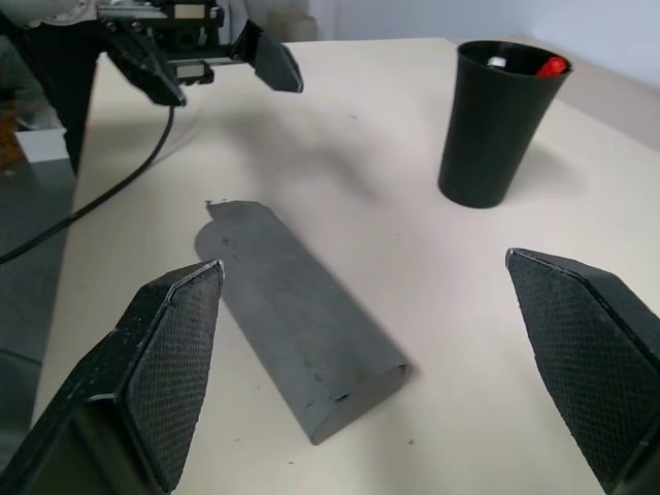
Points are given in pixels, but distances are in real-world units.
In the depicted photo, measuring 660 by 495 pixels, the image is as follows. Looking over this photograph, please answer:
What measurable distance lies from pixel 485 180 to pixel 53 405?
1.028 ft

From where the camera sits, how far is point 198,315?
8.4cm

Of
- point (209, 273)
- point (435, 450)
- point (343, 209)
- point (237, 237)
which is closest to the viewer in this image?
point (209, 273)

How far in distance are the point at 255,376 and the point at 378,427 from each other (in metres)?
0.071

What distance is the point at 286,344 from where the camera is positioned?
0.204 metres

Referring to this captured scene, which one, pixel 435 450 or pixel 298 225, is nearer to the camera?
pixel 435 450

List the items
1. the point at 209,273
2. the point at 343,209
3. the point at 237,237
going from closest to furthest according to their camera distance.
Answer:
the point at 209,273
the point at 237,237
the point at 343,209

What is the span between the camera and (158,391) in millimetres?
64

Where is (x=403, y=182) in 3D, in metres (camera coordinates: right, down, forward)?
(0.071, -0.060, 0.372)

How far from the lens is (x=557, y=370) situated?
8.0 cm

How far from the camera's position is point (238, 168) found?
1.231 ft

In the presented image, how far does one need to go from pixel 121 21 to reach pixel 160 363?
24.2cm

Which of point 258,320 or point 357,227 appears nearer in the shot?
point 258,320

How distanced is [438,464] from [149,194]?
0.292 meters

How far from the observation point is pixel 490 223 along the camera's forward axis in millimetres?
334

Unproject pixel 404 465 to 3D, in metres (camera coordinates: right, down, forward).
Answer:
(0.037, 0.102, 0.190)

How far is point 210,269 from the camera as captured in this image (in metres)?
0.094

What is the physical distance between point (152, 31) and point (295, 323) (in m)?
0.198

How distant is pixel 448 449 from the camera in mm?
196

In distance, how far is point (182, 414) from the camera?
7.3 cm

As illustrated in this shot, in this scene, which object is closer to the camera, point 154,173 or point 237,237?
point 237,237

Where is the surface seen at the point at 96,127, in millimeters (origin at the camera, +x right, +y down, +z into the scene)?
(-239, -126, 421)
